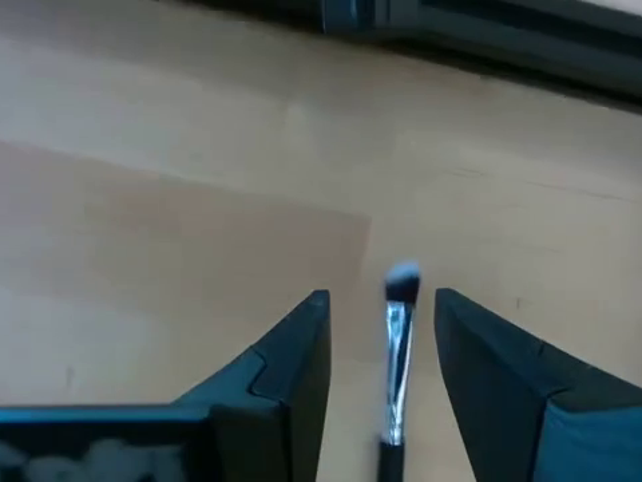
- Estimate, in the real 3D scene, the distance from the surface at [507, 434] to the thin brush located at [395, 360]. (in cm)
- Approximately 7.5 centimetres.
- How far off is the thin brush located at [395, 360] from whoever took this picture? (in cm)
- Approximately 14.2 centimetres.
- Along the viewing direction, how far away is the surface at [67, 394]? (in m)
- Approximately 0.142 metres.
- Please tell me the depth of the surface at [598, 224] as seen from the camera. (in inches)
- Approximately 5.6 inches.
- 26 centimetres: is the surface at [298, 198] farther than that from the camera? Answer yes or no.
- No.
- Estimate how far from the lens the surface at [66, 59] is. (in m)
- Approximately 0.142 metres.
